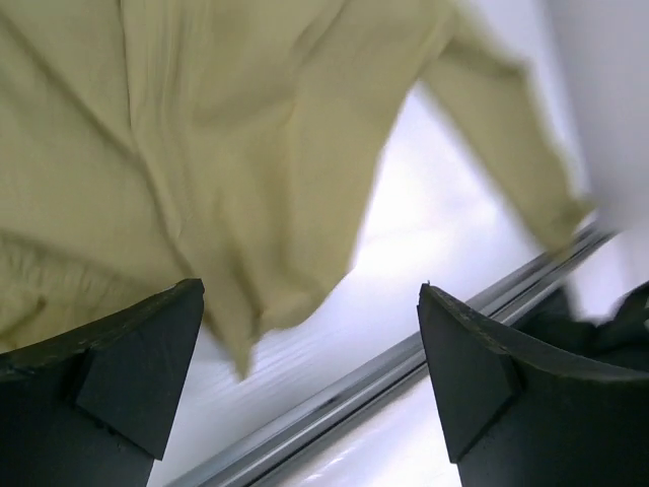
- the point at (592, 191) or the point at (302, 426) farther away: The point at (592, 191).
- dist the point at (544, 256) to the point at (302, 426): 360 millimetres.
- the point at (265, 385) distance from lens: 253 millimetres.
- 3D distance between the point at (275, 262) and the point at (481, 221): 239 millimetres.
